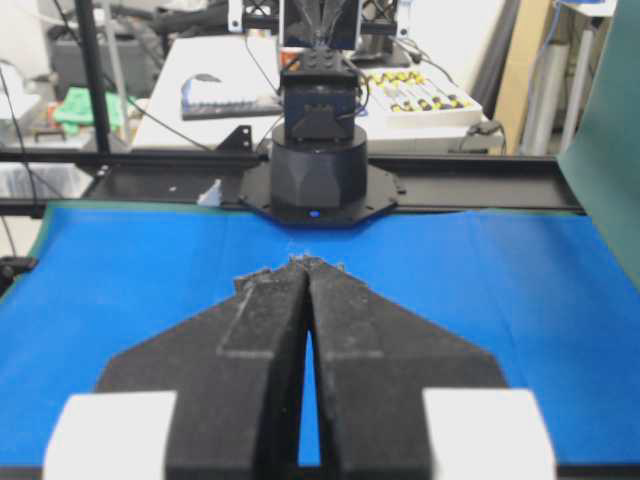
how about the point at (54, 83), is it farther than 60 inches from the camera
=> yes
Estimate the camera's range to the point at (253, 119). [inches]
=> Looks like 48.3 inches.
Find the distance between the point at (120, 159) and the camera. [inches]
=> The depth is 37.7 inches.
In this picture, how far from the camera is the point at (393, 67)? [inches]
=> Looks like 56.8 inches.
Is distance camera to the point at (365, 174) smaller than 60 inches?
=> yes
